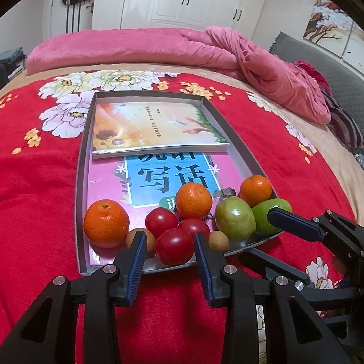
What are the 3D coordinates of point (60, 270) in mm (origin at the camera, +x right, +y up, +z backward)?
(-111, -80, -114)

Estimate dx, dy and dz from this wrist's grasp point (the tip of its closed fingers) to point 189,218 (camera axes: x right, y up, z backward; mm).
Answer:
(14, 8, -30)

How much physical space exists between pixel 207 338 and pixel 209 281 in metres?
0.107

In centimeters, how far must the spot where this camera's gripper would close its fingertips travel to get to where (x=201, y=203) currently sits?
5.1

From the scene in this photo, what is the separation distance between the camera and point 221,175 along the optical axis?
23.6 cm

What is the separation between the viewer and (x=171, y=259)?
0.399 feet

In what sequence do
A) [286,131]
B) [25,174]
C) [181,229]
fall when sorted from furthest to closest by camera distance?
1. [286,131]
2. [25,174]
3. [181,229]

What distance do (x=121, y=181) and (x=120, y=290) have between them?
0.463 feet

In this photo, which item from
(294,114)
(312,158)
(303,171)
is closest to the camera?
(303,171)

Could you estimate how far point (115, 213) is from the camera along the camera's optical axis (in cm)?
12.8

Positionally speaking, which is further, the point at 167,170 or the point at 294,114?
the point at 294,114

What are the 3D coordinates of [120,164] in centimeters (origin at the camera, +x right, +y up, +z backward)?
(-7.6, 2.2, -20.4)

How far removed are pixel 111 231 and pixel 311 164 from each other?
42.0 cm

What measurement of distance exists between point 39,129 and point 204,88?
1.268 ft

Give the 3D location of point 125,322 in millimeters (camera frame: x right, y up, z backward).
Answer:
(-47, -119, -105)

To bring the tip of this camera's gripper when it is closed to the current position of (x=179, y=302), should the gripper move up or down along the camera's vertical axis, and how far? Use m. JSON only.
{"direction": "down", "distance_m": 0.067}

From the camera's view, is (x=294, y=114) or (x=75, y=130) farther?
(x=294, y=114)

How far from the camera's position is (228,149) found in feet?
0.903

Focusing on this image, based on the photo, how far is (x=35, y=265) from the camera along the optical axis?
0.348 feet

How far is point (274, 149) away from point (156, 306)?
1.103 ft

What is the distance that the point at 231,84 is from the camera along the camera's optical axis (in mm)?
562

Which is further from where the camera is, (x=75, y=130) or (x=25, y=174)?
(x=75, y=130)

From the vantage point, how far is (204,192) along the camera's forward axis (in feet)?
0.564

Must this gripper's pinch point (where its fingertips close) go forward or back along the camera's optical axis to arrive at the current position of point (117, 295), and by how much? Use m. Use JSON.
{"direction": "back", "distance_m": 0.068}

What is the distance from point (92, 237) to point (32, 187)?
12.8 centimetres

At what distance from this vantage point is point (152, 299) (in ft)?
0.413

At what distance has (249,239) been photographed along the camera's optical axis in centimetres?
16.9
